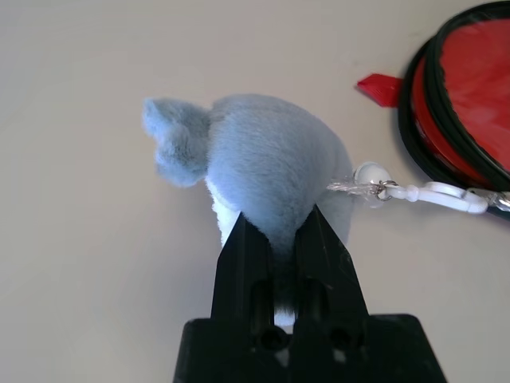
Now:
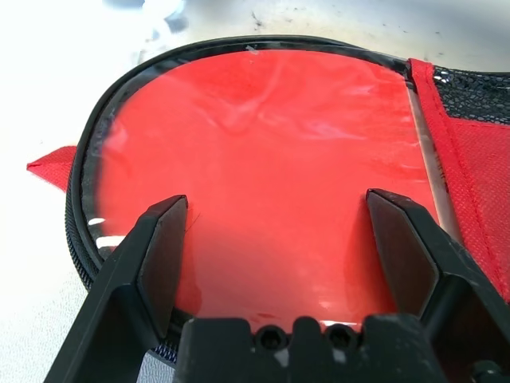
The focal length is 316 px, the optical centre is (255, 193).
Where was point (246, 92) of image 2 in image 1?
out of view
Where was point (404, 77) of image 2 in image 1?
out of view
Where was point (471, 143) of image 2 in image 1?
out of view
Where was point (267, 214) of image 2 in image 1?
out of view
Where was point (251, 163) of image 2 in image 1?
out of view
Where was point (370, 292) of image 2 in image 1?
out of view
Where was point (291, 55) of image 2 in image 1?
out of view
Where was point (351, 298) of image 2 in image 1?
out of view
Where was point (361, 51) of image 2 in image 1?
out of view
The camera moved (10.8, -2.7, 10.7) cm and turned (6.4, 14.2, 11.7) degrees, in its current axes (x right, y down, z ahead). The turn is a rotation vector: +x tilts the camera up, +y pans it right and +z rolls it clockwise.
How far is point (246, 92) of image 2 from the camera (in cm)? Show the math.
Same point in image 1: out of view, so can't triangulate
Depth ≈ 15.8 cm
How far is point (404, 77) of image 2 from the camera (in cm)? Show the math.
Same point in image 1: out of view, so can't triangulate
Depth ≈ 16.6 cm
